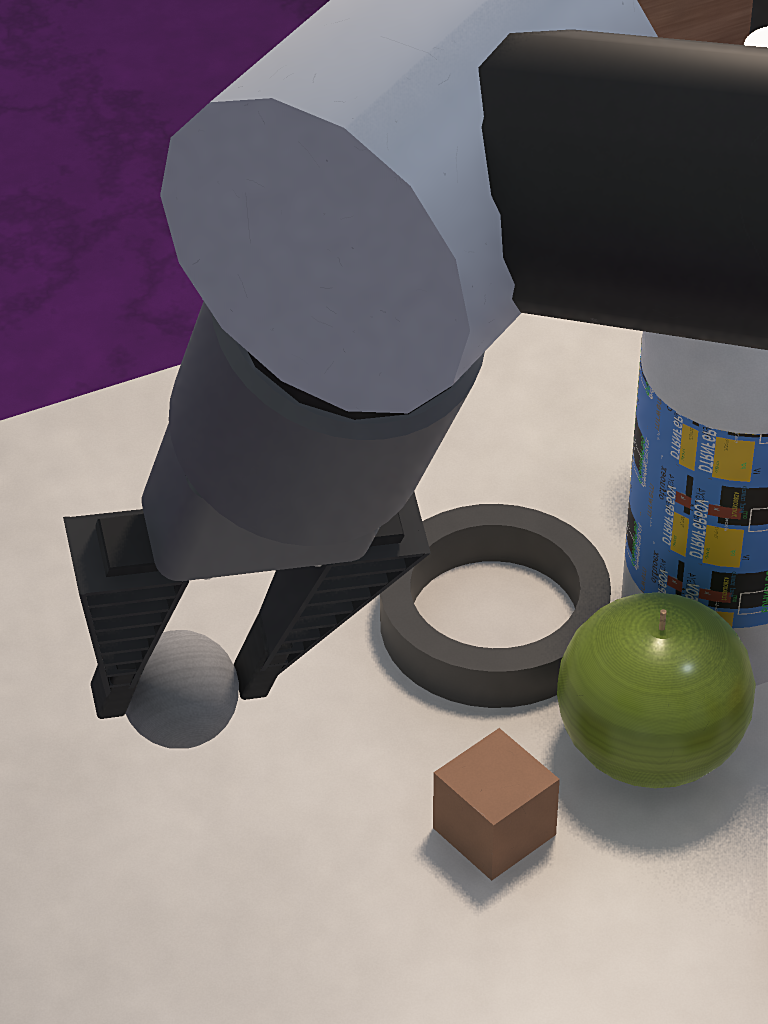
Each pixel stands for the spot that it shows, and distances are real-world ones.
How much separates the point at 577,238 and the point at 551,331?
0.79 meters

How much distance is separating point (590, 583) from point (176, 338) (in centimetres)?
126.2

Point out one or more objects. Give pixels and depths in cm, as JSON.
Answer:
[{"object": "ball", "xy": [184, 691], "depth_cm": 89.5}]

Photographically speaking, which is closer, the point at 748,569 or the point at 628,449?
the point at 748,569

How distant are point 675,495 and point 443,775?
151mm

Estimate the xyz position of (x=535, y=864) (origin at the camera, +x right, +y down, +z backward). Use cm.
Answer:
(6.3, 14.7, -113.7)

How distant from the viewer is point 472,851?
1.13 m

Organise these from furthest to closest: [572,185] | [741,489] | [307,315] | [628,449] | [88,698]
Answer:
1. [628,449]
2. [88,698]
3. [741,489]
4. [307,315]
5. [572,185]

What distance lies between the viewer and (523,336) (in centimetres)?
137.2

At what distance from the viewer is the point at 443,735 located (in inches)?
46.72

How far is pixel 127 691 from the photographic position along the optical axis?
88.5 centimetres

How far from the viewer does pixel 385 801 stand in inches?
45.70

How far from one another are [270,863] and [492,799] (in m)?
0.10

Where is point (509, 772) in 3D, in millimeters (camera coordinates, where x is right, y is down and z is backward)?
(52, 107, -1124)

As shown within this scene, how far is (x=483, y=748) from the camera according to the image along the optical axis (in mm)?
1133

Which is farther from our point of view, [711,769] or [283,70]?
[711,769]

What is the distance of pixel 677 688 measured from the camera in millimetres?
1113

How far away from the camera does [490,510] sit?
125.0 centimetres
